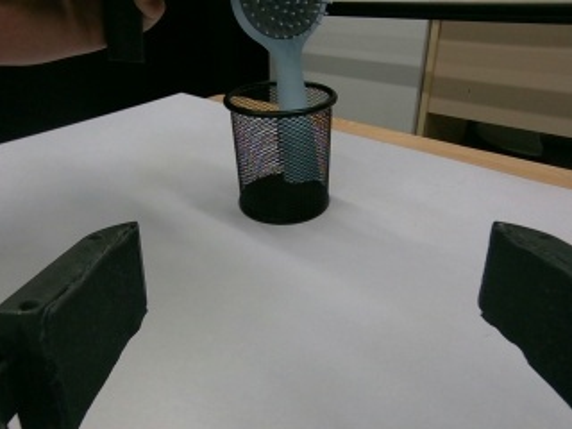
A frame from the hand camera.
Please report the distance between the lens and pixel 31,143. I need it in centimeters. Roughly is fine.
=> 51 cm
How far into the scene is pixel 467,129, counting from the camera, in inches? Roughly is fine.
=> 75 in
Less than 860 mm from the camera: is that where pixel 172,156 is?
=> yep
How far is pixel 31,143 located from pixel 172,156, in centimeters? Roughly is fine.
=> 21 cm
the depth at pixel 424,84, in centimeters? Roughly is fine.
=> 145 cm
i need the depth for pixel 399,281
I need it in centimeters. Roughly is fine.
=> 27 cm
